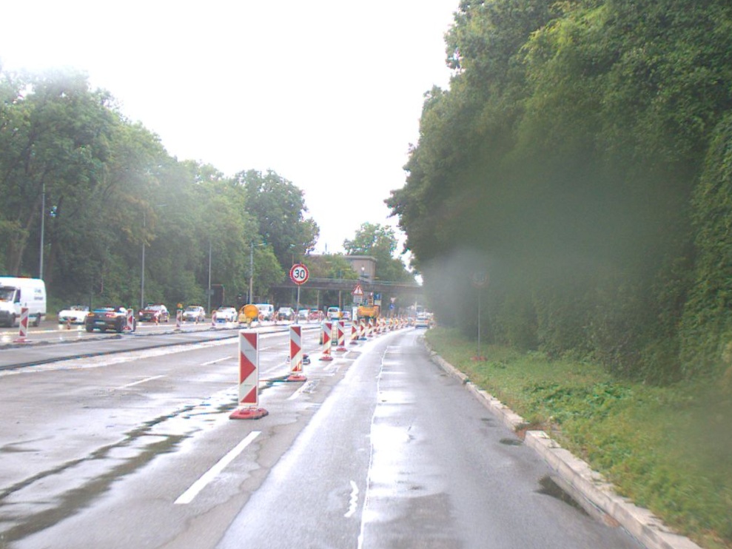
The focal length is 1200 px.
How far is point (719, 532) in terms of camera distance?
7.36 m

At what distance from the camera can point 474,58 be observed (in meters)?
40.5

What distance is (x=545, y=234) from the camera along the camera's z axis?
36.0 meters

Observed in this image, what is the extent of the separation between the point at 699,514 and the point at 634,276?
41.9 feet

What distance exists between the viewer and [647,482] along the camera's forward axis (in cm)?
938

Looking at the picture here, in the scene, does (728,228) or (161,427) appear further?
(728,228)

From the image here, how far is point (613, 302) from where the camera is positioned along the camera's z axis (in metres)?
23.5

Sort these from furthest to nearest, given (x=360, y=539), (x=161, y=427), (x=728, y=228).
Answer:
(x=728, y=228)
(x=161, y=427)
(x=360, y=539)

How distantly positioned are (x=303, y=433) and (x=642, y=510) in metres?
7.33

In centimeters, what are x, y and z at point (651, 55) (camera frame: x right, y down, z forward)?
(486, -355, 2021)

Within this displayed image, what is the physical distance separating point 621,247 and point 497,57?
19.3 meters

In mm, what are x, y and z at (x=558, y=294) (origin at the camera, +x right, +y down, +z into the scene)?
(5969, 598, 36822)

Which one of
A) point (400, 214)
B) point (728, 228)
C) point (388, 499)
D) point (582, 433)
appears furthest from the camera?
point (400, 214)

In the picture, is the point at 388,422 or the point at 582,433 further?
the point at 388,422

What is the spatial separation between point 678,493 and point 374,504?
2.47m

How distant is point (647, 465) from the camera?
33.4 ft

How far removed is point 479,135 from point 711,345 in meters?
27.6

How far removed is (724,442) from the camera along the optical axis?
11.2 metres

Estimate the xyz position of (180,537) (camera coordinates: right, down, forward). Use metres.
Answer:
(-1.25, 1.69, 8.08)

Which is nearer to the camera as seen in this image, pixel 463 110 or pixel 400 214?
pixel 463 110

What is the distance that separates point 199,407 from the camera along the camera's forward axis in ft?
63.7

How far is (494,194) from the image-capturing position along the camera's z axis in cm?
4617

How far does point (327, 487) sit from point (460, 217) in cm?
4496
